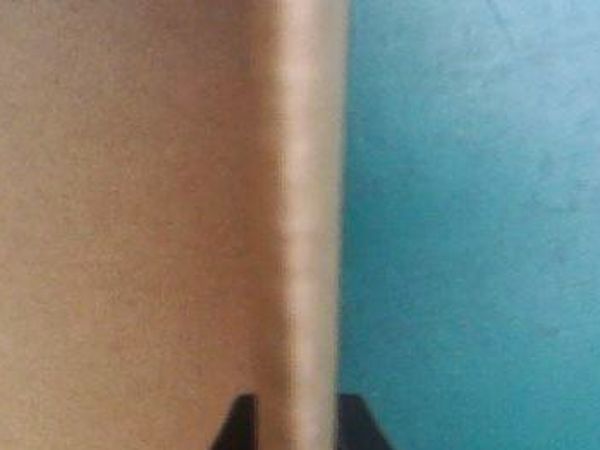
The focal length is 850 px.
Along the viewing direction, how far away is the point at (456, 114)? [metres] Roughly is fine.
0.17

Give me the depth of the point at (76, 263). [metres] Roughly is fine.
0.17

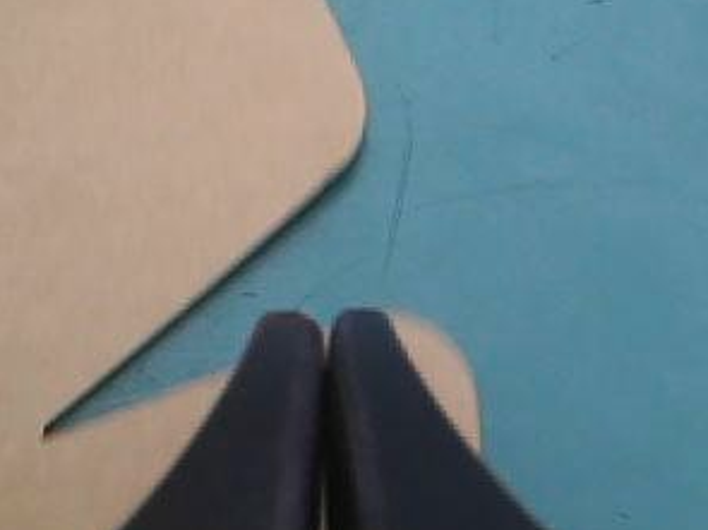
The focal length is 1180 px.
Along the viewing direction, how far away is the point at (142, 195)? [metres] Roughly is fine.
0.29

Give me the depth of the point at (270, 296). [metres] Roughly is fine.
0.28

